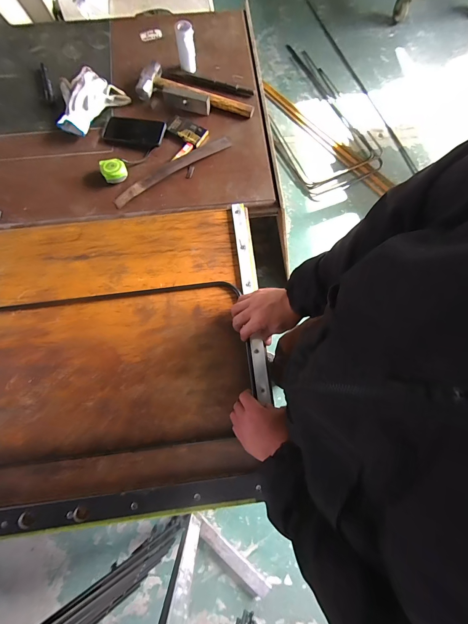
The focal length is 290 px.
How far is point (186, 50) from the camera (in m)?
0.741
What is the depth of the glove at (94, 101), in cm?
75.5
